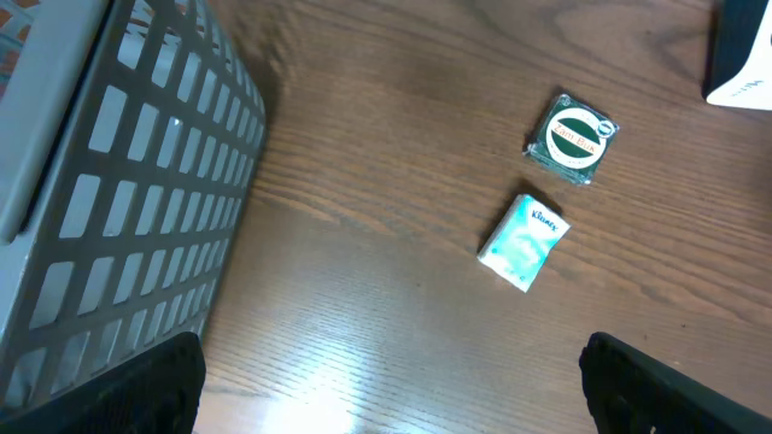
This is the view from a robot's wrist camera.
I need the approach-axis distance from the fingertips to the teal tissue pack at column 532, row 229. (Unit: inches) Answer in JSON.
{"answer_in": 9.3}
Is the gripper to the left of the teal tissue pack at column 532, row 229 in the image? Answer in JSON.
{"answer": true}
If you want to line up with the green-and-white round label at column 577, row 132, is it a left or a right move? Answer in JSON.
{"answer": "right"}
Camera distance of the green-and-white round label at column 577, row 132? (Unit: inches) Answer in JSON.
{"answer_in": 14.1}
